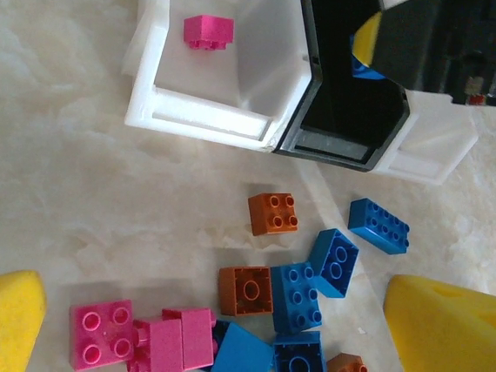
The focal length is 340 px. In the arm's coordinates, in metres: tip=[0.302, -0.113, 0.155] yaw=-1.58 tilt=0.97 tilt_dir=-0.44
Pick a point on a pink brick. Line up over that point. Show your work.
Pink brick: pixel (100, 326)
Going straight down, the gripper lands at: (93, 299)
Offset right in the picture ≈ 0.001 m
Offset up in the picture ≈ -0.014 m
Picture right, in the arm's axes = (cos(yaw), sin(yaw)) = (cos(-1.58), sin(-1.58)) = (-0.009, -1.000)
Picture up, in the arm's axes = (-sin(yaw), cos(yaw)) = (1.000, -0.009)
Move = offset right × picture right + offset up × picture up = 0.001 × (-0.009, -1.000) + (-0.014) × (1.000, -0.009) = (-0.014, -0.001) m
Target = tip + move = (0.302, -0.113) + (-0.014, -0.001) = (0.288, -0.114) m
Length of the move = √((-0.014)² + (-0.001)²) = 0.014 m
Already lined up (within 0.02 m)? 0.014 < 0.02, so yes
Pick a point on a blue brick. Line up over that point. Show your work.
Blue brick: pixel (371, 221)
Going straight down, the gripper lands at: (93, 299)
Offset right in the picture ≈ 0.237 m
Offset up in the picture ≈ 0.071 m
Picture right, in the arm's axes = (cos(yaw), sin(yaw)) = (cos(-1.58), sin(-1.58)) = (-0.009, -1.000)
Picture up, in the arm's axes = (-sin(yaw), cos(yaw)) = (1.000, -0.009)
Move = offset right × picture right + offset up × picture up = 0.237 × (-0.009, -1.000) + 0.071 × (1.000, -0.009) = (0.069, -0.238) m
Target = tip + move = (0.302, -0.113) + (0.069, -0.238) = (0.371, -0.351) m
Length of the move = √(0.069² + (-0.238)²) = 0.248 m
Already lined up (within 0.02 m)? 0.248 ≥ 0.02, so no
